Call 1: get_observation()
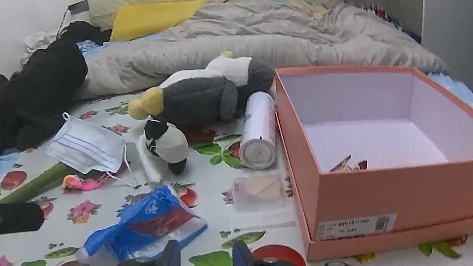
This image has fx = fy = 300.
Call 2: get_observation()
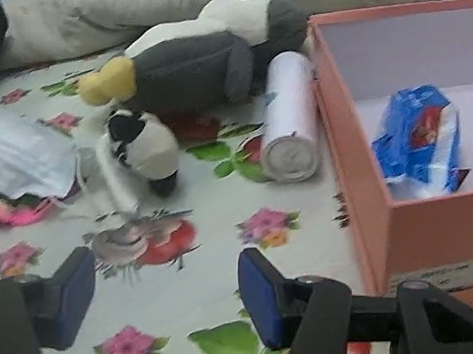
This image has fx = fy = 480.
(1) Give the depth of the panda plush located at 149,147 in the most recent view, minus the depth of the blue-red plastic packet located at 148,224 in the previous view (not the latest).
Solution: 12.8 cm
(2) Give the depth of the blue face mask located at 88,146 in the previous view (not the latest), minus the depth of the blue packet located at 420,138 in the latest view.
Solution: 13.4 cm
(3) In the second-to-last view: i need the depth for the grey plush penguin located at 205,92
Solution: ~53.2 cm
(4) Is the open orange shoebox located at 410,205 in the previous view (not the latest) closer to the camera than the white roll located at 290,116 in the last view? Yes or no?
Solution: yes
